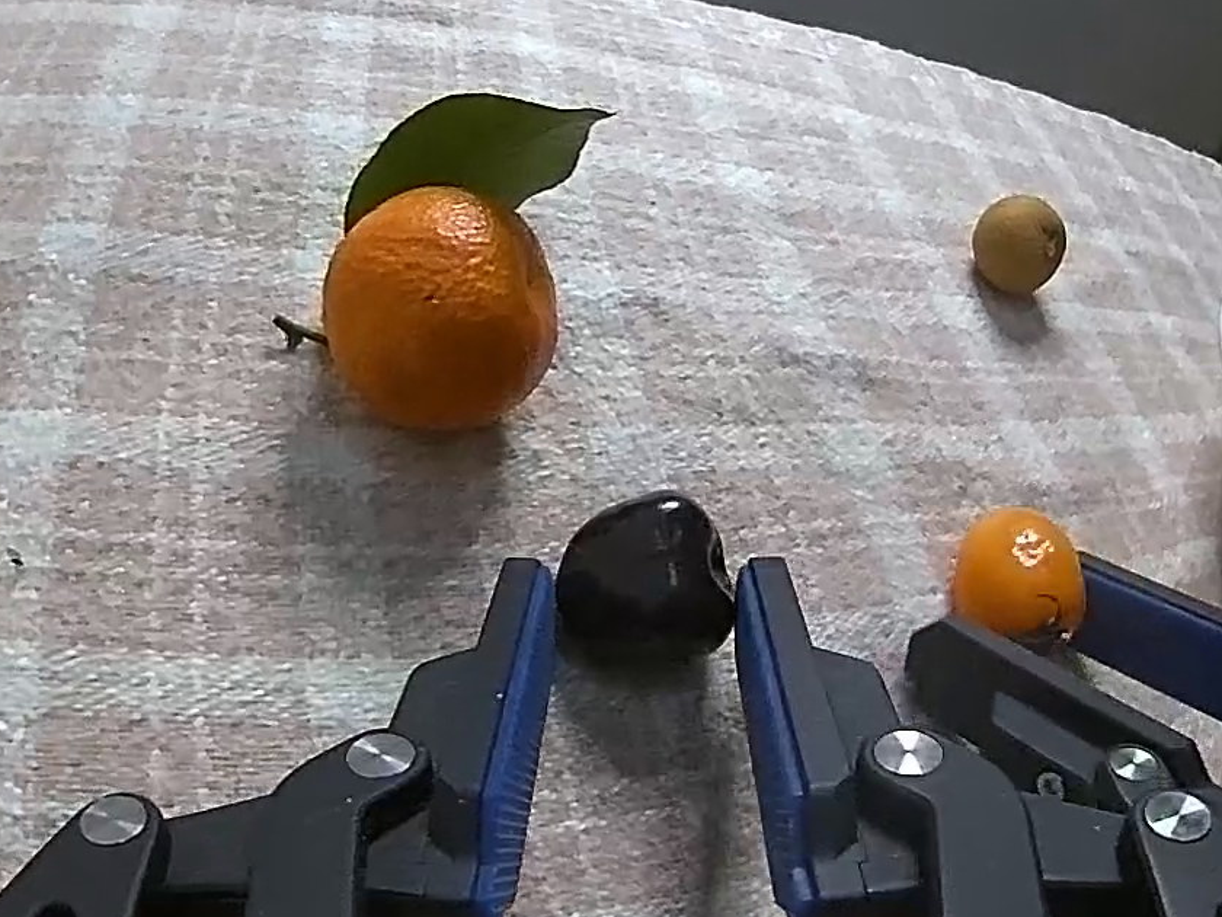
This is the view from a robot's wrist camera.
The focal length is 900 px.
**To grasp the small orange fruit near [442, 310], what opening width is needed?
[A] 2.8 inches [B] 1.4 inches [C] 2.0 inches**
B

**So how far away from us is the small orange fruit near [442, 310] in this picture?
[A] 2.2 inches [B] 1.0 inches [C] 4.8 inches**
C

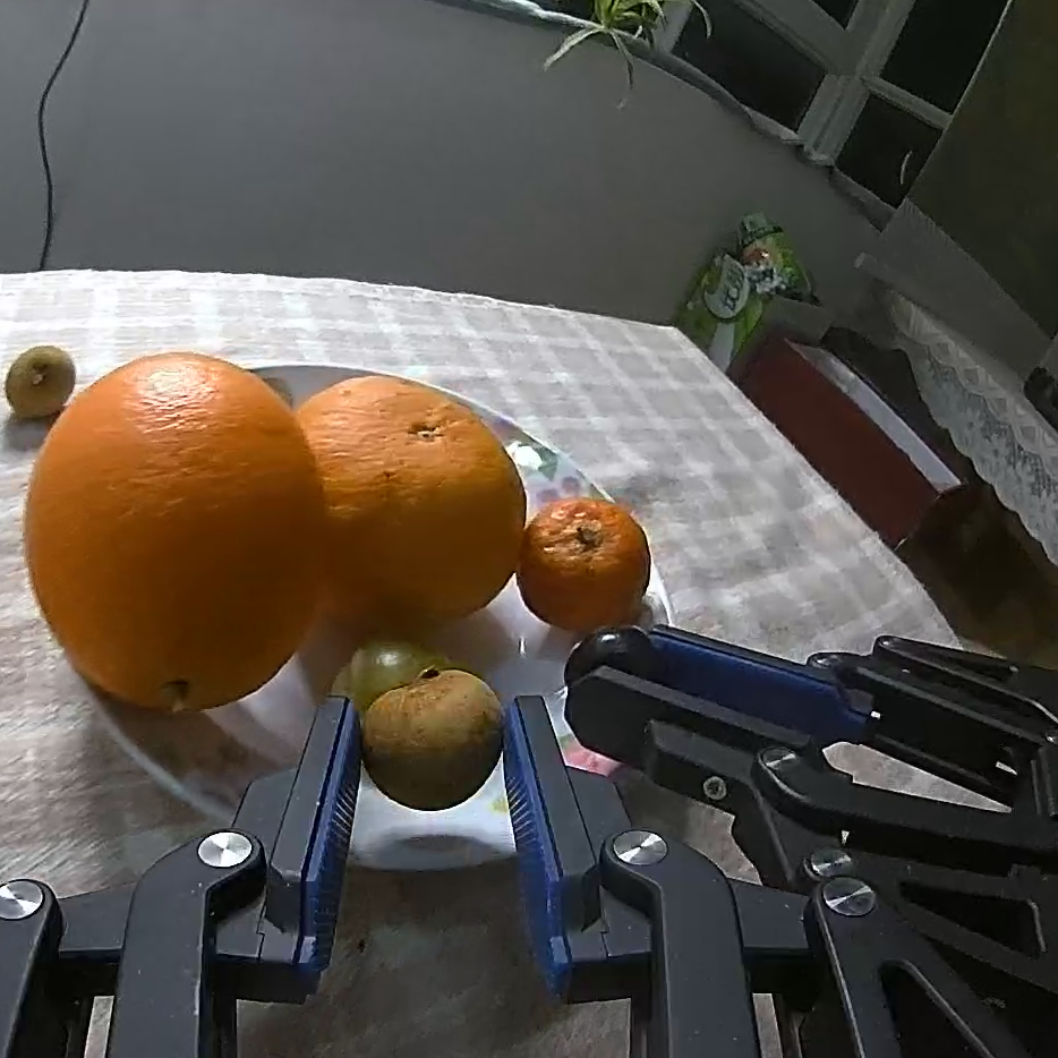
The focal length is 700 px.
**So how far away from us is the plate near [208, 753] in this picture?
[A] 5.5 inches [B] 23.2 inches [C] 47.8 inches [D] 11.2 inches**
A

